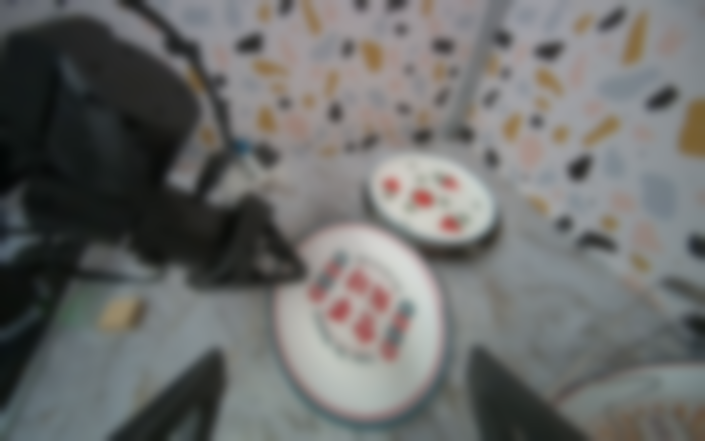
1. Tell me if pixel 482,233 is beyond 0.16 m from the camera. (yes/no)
yes
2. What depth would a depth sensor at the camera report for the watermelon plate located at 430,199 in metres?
That's 0.41 m.
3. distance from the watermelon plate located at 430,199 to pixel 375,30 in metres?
That's roughly 0.33 m.
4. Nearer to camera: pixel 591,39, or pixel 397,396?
Pretty sure it's pixel 397,396.
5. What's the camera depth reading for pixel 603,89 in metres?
0.37 m.
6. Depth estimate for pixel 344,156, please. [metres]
Close to 0.53 m.
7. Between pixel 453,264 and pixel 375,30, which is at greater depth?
Pixel 375,30.
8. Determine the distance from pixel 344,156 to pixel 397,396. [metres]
Just about 0.42 m.
